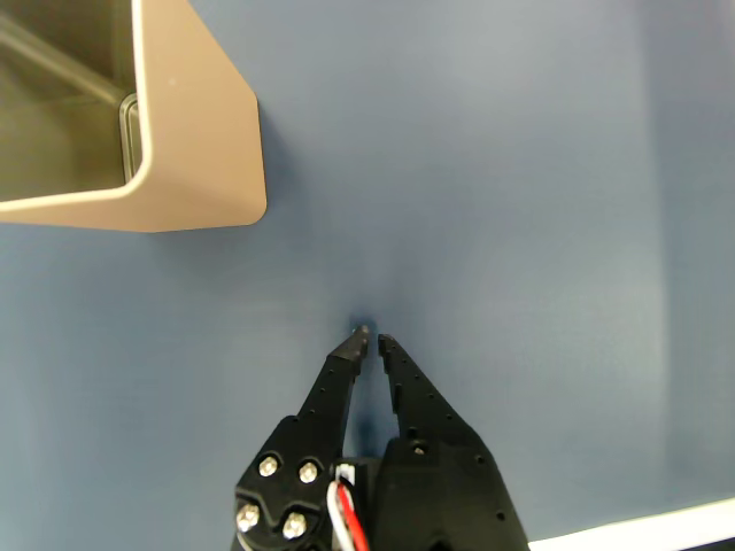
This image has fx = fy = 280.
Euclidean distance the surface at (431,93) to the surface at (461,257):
3.6 inches
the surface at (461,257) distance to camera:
6.1 inches
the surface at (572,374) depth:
6.0 inches
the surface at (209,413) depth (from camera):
6.4 inches
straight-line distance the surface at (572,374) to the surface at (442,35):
7.9 inches
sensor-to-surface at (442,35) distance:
6.1 inches
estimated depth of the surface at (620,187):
6.0 inches
